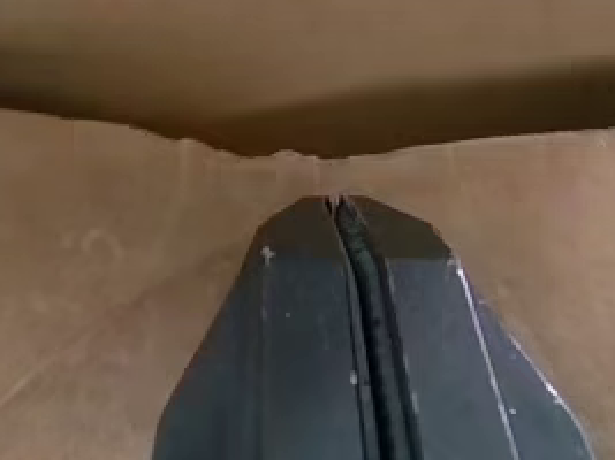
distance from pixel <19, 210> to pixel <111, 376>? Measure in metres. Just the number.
0.023

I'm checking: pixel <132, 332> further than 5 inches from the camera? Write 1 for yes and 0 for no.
0

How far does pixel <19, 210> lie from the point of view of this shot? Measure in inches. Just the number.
4.1

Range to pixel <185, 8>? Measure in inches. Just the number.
5.1

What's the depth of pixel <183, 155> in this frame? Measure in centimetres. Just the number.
11.0

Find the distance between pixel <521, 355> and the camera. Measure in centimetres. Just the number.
7.1

